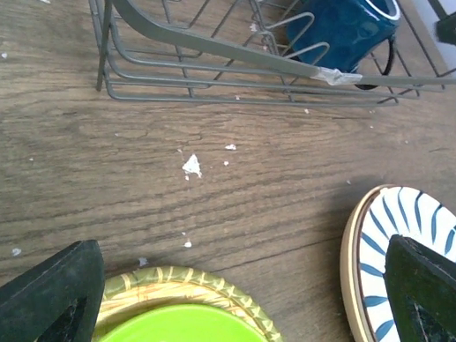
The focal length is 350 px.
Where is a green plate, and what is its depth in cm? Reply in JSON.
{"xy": [188, 322], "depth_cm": 18.9}
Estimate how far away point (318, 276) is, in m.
0.284
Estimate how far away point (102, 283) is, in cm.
9.7
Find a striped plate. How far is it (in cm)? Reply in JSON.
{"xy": [392, 210], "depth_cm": 33.5}
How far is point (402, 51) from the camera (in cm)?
58.8
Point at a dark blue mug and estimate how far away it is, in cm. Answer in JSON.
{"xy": [355, 9], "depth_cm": 31.6}
